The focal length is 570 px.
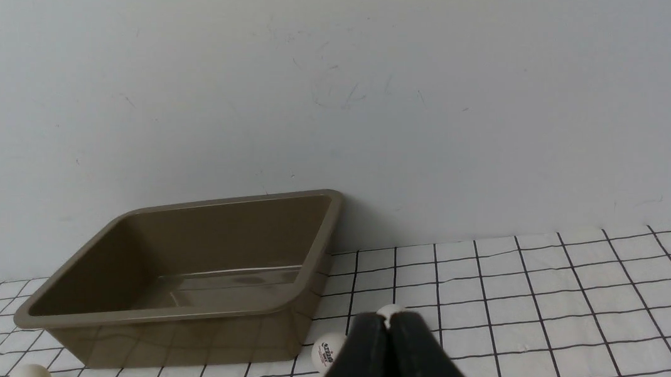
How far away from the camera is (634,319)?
1.642 feet

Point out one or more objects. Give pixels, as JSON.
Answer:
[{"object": "logo ball", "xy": [330, 352]}]

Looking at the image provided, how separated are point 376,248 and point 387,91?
0.671ft

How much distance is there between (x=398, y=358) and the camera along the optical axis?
95 millimetres

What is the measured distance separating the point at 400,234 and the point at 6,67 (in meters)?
0.502

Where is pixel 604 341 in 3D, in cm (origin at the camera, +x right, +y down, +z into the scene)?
(23.6, 13.5, 48.5)

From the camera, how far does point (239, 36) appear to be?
62.2 centimetres

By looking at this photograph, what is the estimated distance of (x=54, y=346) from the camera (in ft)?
2.264

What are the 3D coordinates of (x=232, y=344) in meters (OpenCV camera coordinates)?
(-0.099, 0.151, 0.552)

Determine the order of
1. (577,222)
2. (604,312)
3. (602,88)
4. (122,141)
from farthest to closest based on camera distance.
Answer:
1. (122,141)
2. (577,222)
3. (602,88)
4. (604,312)

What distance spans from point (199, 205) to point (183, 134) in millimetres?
90

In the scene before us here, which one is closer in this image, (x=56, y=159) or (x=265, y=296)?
(x=265, y=296)

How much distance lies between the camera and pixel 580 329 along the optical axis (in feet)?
1.656

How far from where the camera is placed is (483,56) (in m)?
0.582

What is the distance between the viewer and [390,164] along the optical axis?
0.657m

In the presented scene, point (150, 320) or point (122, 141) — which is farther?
point (122, 141)

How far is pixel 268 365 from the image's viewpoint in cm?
56.2

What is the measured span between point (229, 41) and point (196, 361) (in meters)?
0.338
